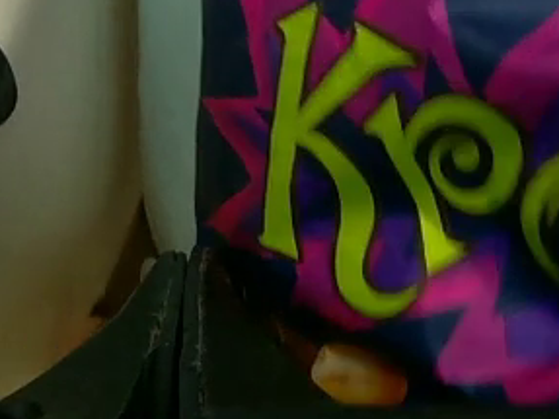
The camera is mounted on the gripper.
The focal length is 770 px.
### More than 20 cm between the camera and point <263, 336>?
No

### If I drew a straight line from point <195, 367> to point <263, 336>, how long would it be?
1.4 cm

### Estimate the real-world distance between point <176, 347> and point <221, 340>.
0.6 cm

### Point <195, 367> is how far from the camera?
8.9 cm

### depth from camera for point <176, 347>
9.6 cm

### What's the depth of point <297, 400> in this frame?
8.0 cm

